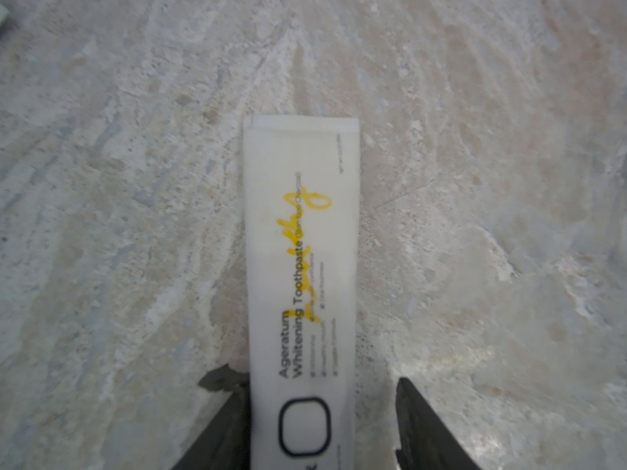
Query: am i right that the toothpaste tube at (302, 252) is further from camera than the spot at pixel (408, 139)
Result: No
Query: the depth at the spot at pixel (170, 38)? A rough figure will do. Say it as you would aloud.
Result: Twelve centimetres
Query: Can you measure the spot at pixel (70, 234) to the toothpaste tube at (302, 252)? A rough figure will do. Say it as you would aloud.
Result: Nine centimetres
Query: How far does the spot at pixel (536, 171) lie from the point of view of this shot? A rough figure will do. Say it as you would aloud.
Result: Twelve centimetres
